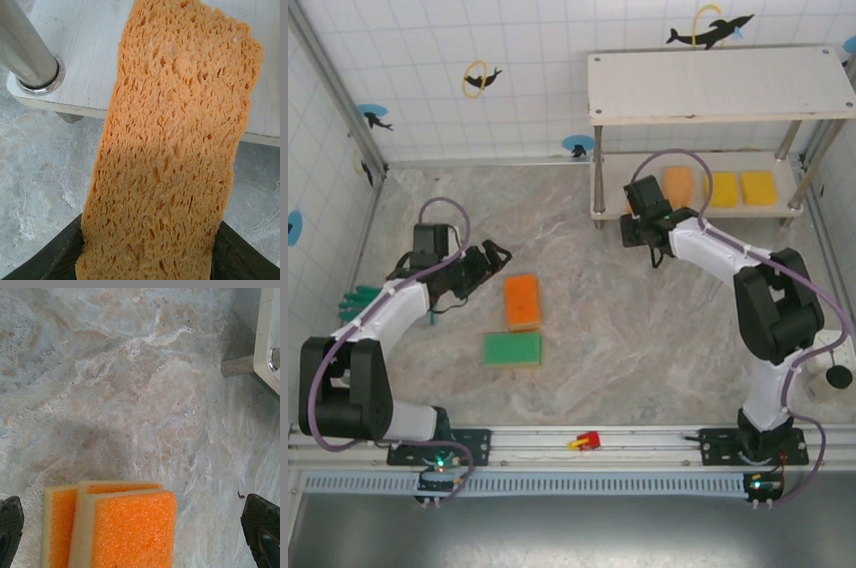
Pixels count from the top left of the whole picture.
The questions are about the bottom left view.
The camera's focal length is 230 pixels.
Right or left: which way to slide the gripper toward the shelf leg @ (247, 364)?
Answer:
Right.
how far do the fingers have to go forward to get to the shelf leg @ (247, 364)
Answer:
236 mm.
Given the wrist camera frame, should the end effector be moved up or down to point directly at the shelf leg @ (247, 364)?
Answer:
Up, as the camera sees it.
